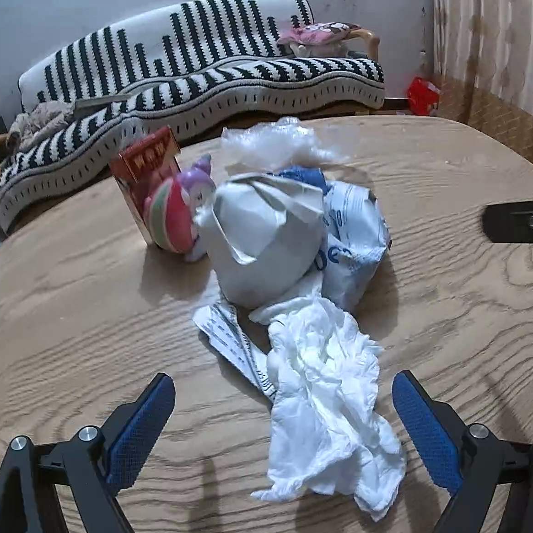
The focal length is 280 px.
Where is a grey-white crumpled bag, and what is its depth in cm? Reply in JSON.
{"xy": [261, 247], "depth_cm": 13.7}
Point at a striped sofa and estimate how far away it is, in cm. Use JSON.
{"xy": [206, 77], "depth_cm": 74.4}
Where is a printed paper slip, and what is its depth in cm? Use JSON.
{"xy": [229, 343], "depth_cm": 15.2}
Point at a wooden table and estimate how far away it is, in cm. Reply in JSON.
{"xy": [485, 320], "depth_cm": 16.2}
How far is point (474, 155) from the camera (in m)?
0.329
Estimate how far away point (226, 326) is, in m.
0.157
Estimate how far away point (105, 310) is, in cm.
19.2
